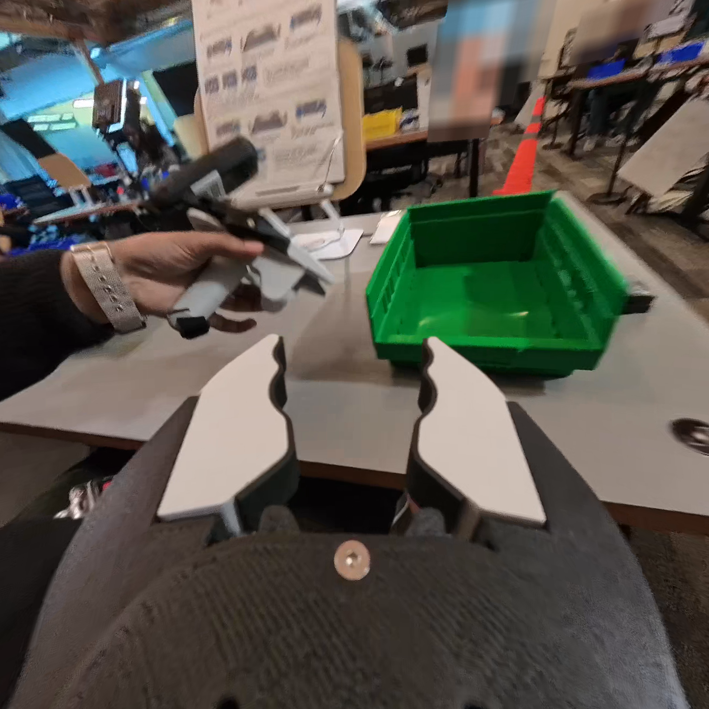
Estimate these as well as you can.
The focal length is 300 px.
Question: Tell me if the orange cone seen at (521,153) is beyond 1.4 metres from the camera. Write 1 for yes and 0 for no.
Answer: 1

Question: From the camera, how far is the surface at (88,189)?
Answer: 2.34 metres

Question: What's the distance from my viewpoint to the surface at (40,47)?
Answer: 4.81 metres

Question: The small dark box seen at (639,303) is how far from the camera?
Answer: 0.34 metres

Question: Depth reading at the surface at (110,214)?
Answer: 2.40 metres

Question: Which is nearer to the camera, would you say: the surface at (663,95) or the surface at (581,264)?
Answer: the surface at (581,264)

